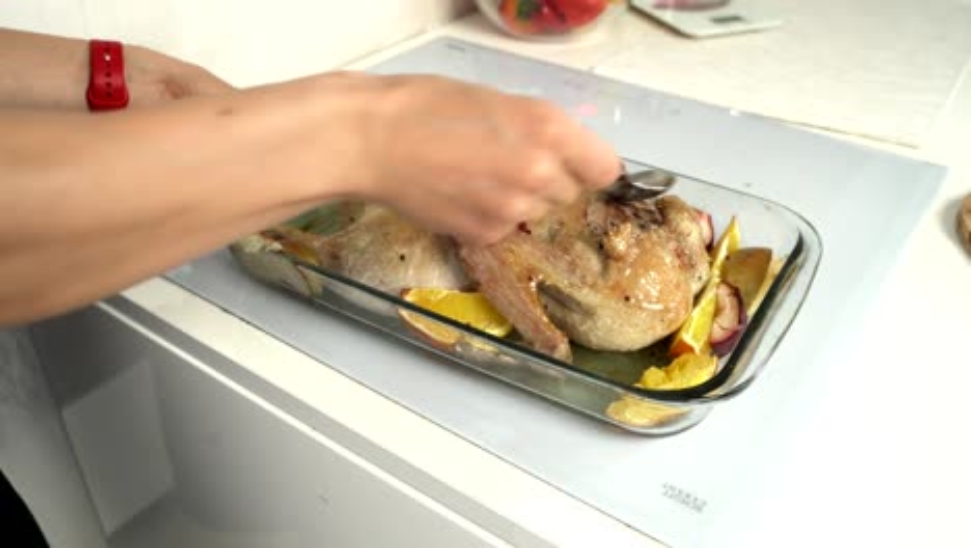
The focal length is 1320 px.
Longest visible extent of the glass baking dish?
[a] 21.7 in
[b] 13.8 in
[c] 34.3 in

b

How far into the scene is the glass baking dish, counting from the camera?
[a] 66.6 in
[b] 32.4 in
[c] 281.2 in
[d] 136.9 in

b

